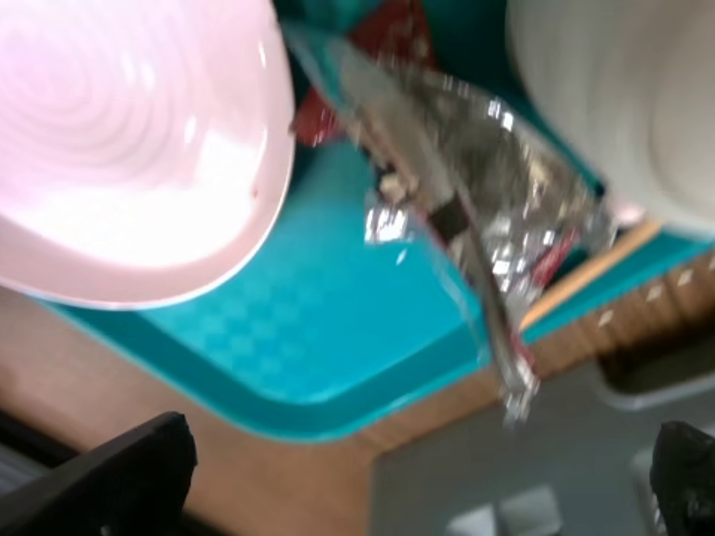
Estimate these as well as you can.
Which side of the photo is the pink plate near (96,119) on, left or right?
Left
Which of the image's two halves, right or left, should you print if you want the part of the white bowl near (706,104) in the print?
Right
